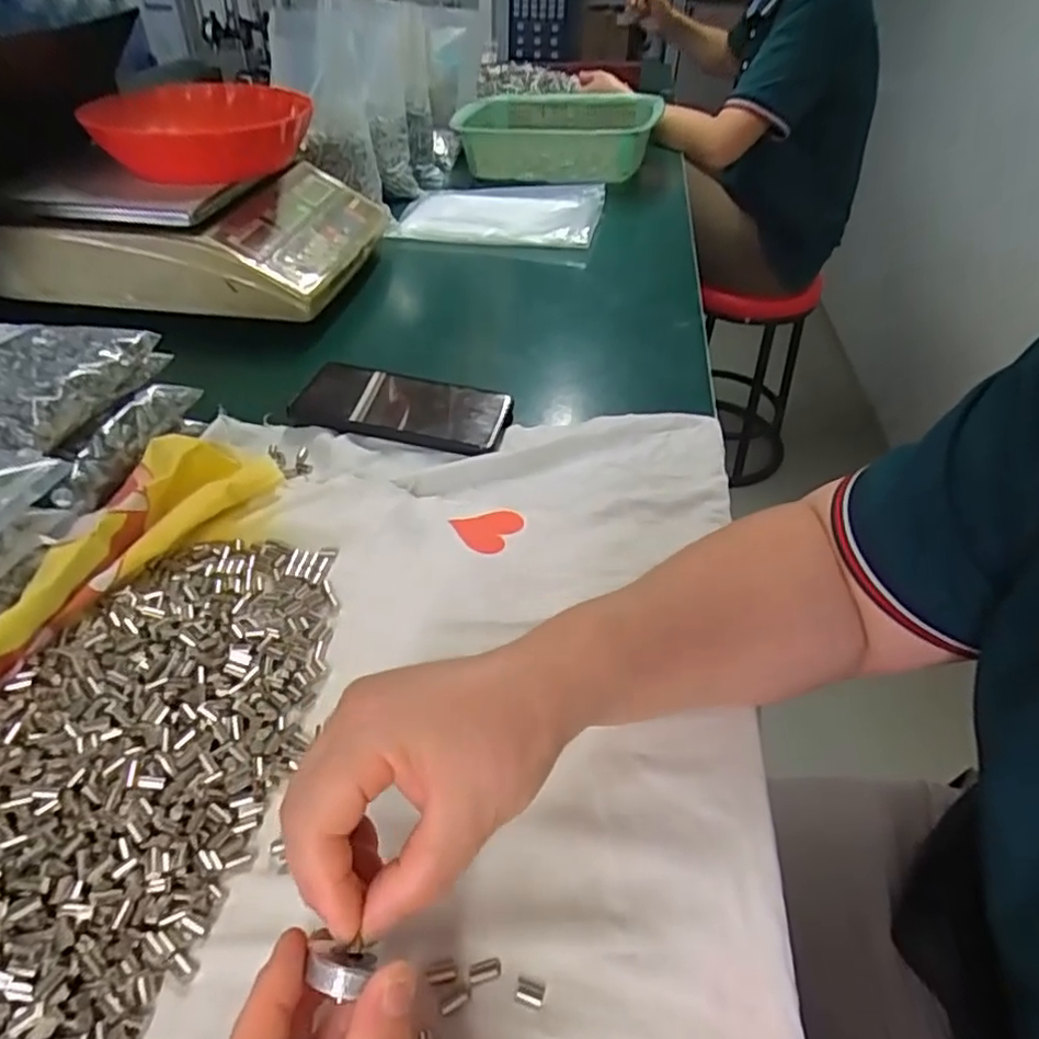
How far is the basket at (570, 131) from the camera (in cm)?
105.4
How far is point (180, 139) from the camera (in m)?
0.651
